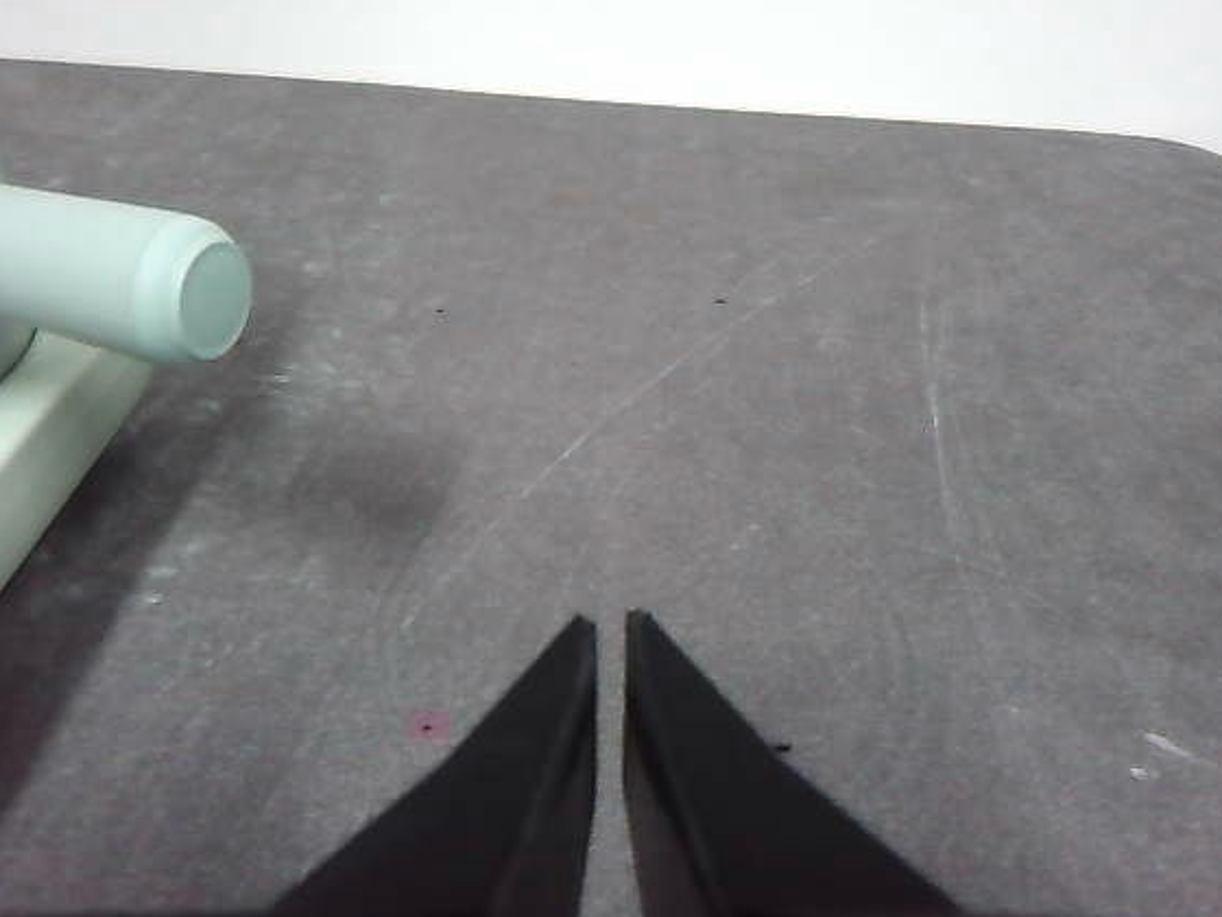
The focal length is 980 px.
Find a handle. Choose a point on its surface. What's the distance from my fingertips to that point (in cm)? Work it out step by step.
Where the fingertips would meet: pixel (614, 648), depth ≈ 12.3 cm
Handle: pixel (145, 282), depth ≈ 19.1 cm
Ahead = object depth - fingertip depth = 19.1 - 12.3 = 6.8 cm
Right of the fingertips ≈ -9.0 cm
Down from the fingertips ≈ -5.5 cm
Total distance = √(ahead² + right² + down²) = √(6.8² + (-9.0)² + (-5.5)²) = 12.5 cm
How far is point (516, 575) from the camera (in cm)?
29.4
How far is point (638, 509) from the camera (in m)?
0.324
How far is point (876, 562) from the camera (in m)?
0.311
